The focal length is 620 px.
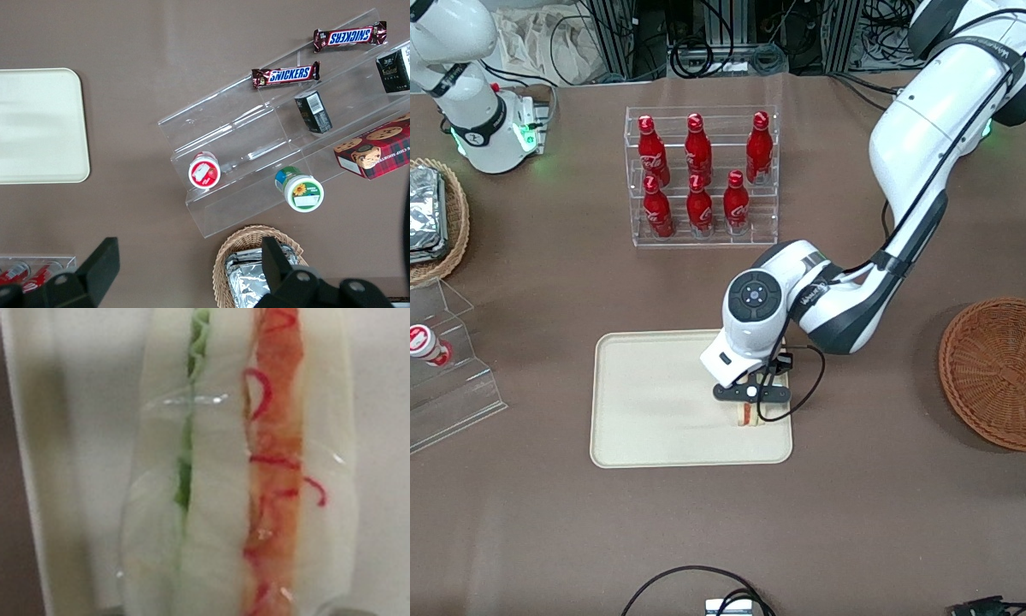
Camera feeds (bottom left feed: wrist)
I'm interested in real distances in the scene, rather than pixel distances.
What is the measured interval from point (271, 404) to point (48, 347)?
0.313ft

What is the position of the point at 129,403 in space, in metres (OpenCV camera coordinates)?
(-0.023, -0.019, 0.201)

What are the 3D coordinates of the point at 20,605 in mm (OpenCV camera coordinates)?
(-62, 48, 228)

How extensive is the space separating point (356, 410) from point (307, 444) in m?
0.069

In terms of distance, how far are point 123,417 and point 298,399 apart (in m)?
0.083

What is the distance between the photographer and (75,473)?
20.9cm

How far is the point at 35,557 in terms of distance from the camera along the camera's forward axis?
0.222 meters

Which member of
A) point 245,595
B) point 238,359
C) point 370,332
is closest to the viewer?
point 245,595

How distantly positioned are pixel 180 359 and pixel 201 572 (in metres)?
0.053

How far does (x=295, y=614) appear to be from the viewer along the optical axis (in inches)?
4.47

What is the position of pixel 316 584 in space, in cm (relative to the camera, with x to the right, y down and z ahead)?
(2.1, 2.3, 11.6)

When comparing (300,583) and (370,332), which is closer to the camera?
(300,583)

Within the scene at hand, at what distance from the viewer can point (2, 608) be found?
0.751 feet

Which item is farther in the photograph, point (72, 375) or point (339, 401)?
point (72, 375)

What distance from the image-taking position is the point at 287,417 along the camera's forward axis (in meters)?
0.130

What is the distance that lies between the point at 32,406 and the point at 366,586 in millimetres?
123

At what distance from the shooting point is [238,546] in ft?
0.391

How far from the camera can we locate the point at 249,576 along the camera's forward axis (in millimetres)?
117

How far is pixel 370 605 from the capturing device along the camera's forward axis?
0.208m

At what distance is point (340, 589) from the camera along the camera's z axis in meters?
0.119

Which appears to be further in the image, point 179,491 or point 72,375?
point 72,375

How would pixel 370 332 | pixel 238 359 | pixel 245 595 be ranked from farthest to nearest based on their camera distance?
pixel 370 332, pixel 238 359, pixel 245 595
